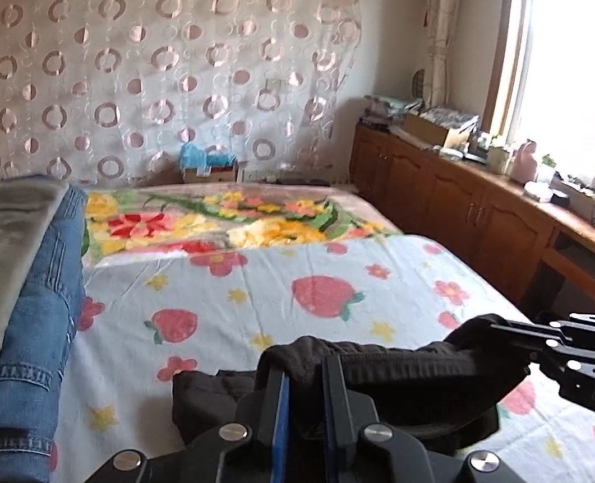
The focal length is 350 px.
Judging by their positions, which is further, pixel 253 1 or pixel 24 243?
pixel 253 1

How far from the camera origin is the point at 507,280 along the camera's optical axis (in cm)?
135.0

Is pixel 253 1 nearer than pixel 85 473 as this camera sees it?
No

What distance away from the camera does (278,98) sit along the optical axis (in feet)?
6.507

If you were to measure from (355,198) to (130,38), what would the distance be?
59.02 inches

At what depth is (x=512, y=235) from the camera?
51.50 inches

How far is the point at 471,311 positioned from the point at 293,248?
246 mm

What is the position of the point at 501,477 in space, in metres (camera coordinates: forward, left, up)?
(0.050, -0.042, -0.047)

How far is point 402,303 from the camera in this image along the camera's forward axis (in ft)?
1.269

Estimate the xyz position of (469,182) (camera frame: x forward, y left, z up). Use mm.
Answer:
(1514, -816, 301)

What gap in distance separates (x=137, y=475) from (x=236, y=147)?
2.110 m

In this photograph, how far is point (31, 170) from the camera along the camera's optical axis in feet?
5.153

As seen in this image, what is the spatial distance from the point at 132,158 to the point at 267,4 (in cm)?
118.2

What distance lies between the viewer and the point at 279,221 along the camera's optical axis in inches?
48.26

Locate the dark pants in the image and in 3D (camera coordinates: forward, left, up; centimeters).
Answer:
[405,377], at (13.1, -4.5, -5.6)

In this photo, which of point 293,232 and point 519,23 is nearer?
point 293,232

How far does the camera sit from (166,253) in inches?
36.28

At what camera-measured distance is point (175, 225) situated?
3.556 feet
